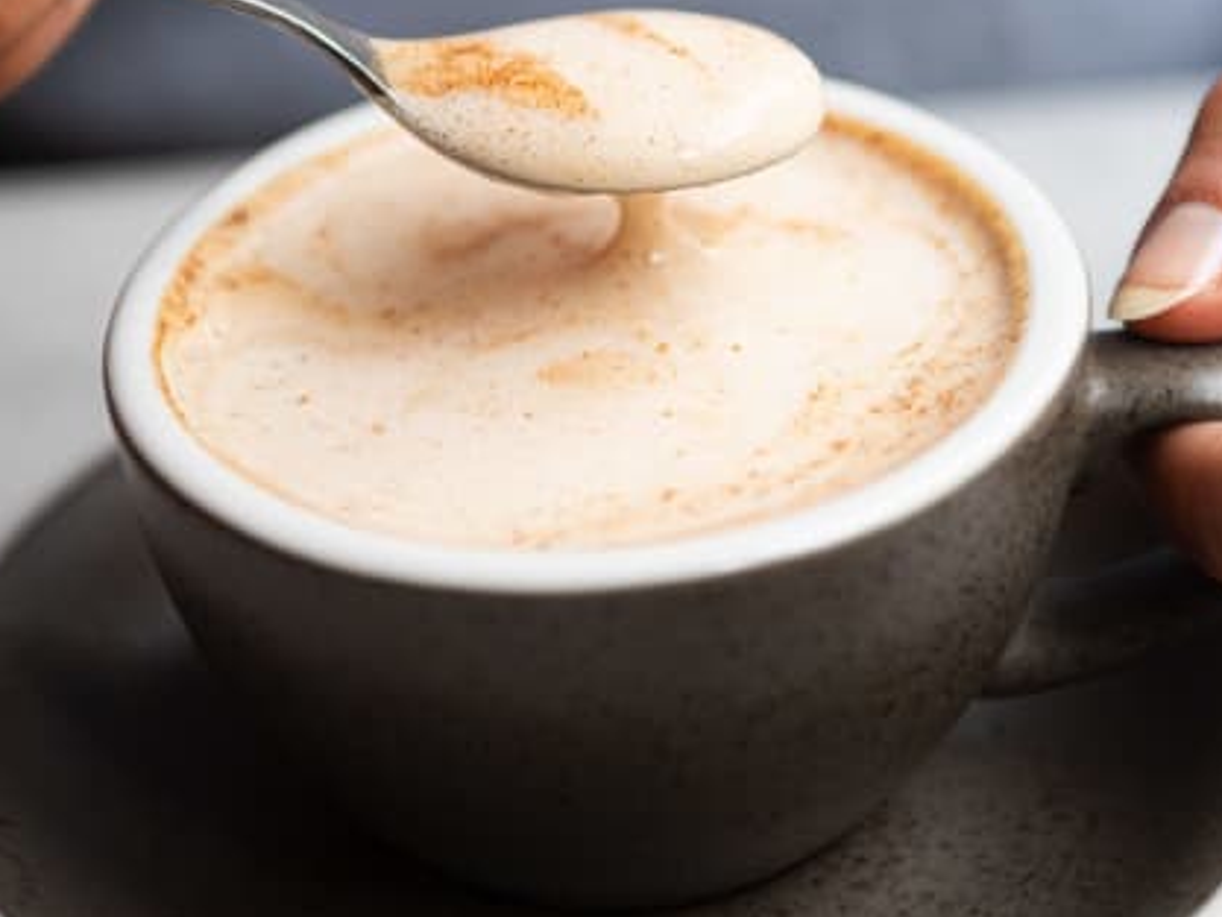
[request] What is the length of the mug rim @ (605, 563) at its widest or tallest, whichever is longer, in mm? Digits only.
[reply] 95
[request] Distance of the metal spoon @ (517, 77) from the lens, in mm? Digits only.
[reply] 344
[request] how far is it the metal spoon @ (517, 77) to the mug rim @ (605, 563)
Answer in mm. Digits only.
[reply] 72
[request] Can you tell how far the milk foam @ (587, 338) is from the camera, in mm? Digits only.
[reply] 334
[request] The length of the milk foam @ (587, 338) is what, in mm? Digits only.
[reply] 92
